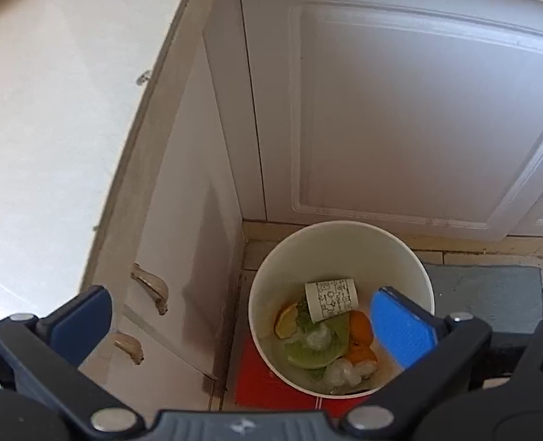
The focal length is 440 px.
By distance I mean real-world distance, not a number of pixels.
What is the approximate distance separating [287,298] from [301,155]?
25.5 cm

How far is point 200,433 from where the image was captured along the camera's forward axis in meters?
0.058

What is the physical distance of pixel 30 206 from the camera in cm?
21.7

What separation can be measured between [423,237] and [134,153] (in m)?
0.887

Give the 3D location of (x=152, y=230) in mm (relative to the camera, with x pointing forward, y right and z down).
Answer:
(424, -119, 11)

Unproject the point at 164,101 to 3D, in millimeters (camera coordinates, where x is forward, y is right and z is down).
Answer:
(280, -72, -79)

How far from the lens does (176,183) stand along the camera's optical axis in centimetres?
49.8

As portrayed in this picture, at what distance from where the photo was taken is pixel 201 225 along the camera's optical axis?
632 millimetres

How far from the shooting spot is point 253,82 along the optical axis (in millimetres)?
625

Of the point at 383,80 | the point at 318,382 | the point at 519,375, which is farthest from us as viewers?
the point at 318,382

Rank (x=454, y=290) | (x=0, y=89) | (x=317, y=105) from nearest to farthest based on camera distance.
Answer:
(x=0, y=89) < (x=317, y=105) < (x=454, y=290)

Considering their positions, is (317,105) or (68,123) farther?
(317,105)

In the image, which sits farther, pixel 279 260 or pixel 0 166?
pixel 279 260

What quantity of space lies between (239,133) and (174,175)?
10.87 inches

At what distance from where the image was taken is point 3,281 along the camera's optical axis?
197 mm

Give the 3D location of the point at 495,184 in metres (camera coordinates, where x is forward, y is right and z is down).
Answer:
(0.770, 0.438, -0.062)

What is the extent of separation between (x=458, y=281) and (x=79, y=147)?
1.011m

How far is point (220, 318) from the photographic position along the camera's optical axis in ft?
2.690

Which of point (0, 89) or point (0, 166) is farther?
point (0, 89)

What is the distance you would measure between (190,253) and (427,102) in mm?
408

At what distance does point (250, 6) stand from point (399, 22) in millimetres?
188

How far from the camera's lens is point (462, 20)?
1.519ft

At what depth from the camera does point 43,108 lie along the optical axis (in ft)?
0.825
